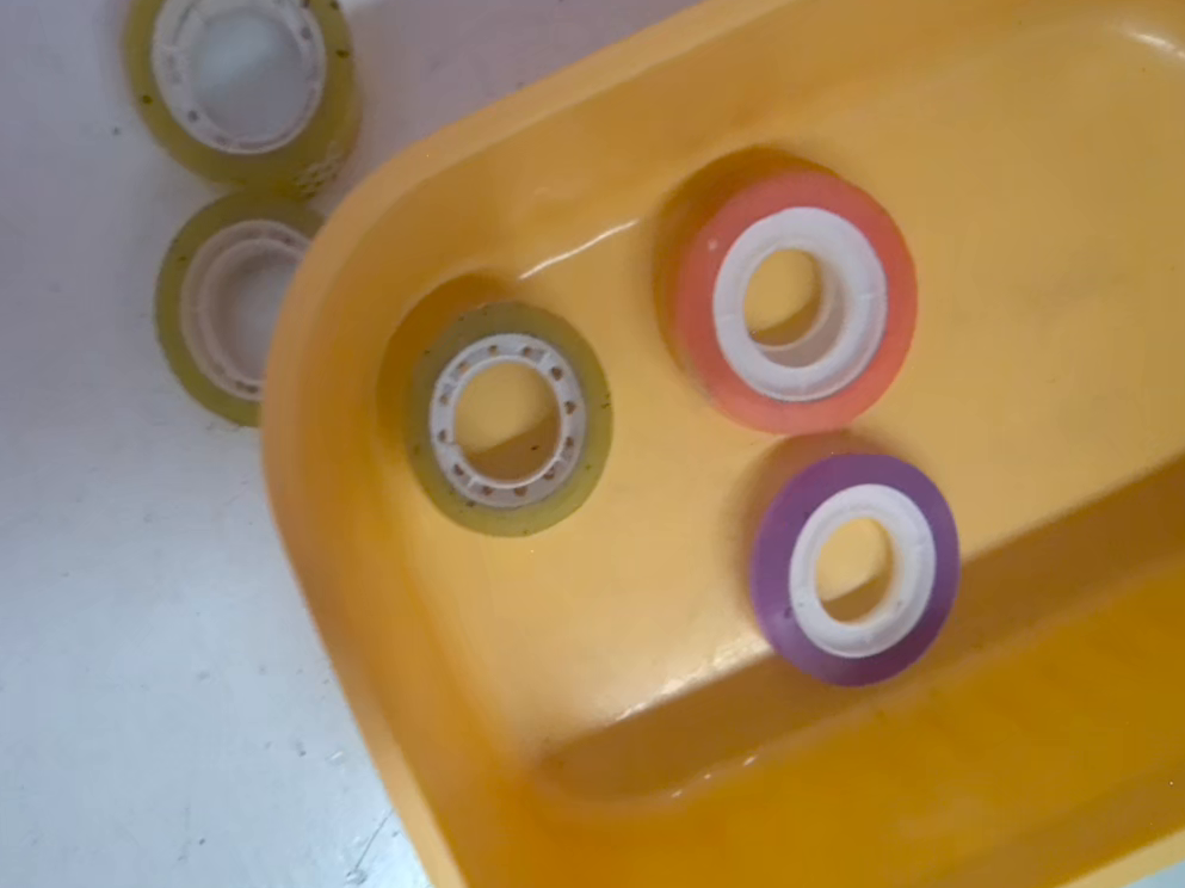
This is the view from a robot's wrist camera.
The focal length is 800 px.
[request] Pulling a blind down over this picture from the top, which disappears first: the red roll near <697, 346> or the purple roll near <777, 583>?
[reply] The red roll
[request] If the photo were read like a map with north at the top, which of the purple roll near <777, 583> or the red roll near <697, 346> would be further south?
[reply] The purple roll
